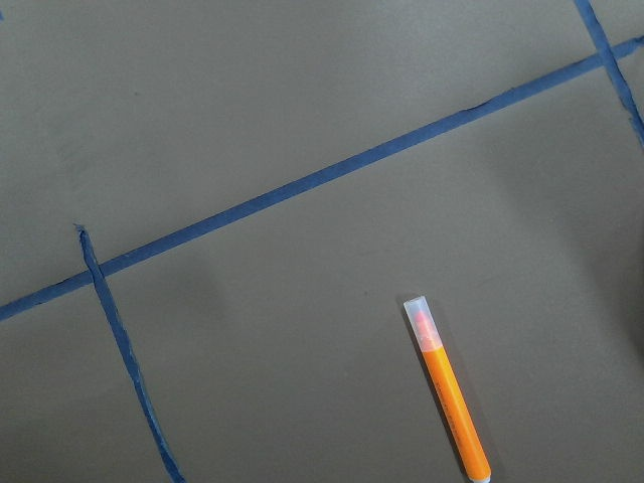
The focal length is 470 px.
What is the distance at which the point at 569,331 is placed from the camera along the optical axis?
32.9 cm

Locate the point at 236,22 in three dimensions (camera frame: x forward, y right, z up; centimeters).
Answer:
(34.5, -6.3, 16.4)

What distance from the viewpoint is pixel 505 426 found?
328 millimetres

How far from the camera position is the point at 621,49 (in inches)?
13.17

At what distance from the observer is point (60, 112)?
0.348 meters

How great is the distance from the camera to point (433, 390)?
1.084 feet

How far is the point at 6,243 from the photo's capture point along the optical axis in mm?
346

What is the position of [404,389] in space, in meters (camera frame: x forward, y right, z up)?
(0.332, 0.058, -0.103)

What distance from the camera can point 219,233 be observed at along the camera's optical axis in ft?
1.117

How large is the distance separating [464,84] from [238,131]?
0.167 metres

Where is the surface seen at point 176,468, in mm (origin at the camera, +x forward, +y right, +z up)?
(335, -105, -161)

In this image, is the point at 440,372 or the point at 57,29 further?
the point at 57,29

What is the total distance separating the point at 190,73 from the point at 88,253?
15.2cm

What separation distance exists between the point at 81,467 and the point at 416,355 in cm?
25.5

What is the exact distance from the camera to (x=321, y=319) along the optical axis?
1.101 ft

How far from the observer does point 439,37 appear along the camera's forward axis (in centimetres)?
34.0

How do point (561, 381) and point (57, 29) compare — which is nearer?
point (561, 381)

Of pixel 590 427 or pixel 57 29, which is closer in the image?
pixel 590 427

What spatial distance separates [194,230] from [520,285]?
237 millimetres

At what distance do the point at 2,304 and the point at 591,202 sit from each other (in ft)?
1.422

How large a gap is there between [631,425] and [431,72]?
0.286m
